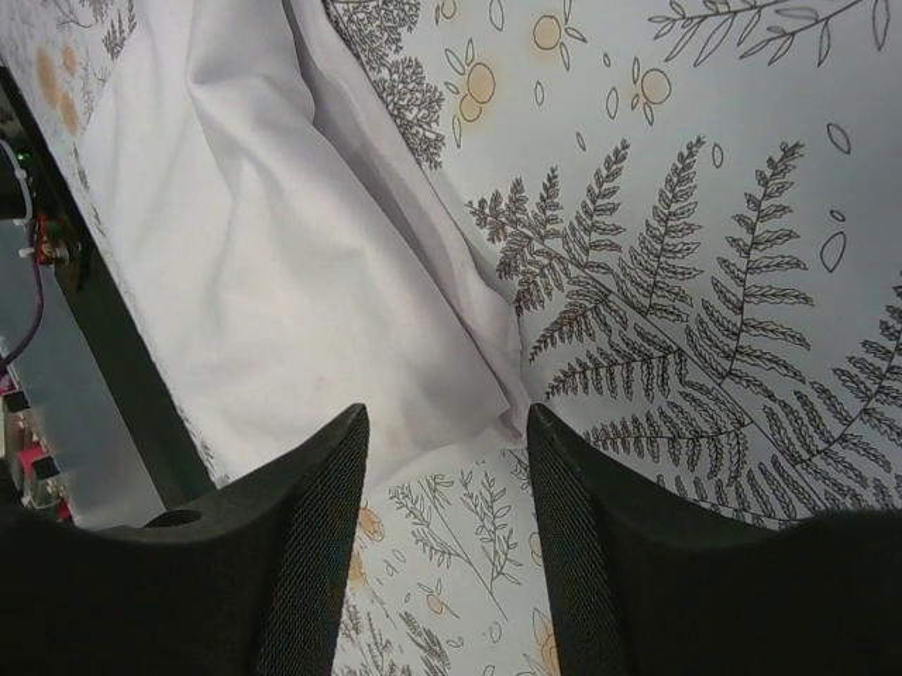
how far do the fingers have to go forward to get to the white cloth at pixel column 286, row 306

6.1 centimeters more.

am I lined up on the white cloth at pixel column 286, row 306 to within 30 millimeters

Nope

